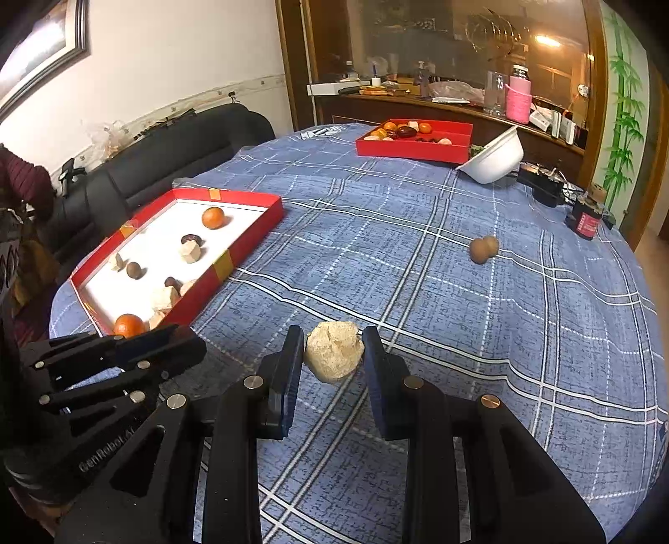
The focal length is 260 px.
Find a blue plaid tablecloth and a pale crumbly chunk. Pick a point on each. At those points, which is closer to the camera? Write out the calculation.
Blue plaid tablecloth: at (460, 293), depth ≈ 21.9 cm
Pale crumbly chunk: at (335, 352), depth ≈ 10.4 cm
Comparison: 10.4 < 21.9
Closer: pale crumbly chunk
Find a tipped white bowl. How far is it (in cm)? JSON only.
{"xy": [496, 161], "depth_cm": 31.0}
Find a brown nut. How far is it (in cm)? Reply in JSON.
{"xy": [483, 249], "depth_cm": 23.4}
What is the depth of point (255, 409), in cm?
6.8
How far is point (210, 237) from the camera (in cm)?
31.6
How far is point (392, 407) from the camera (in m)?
0.07
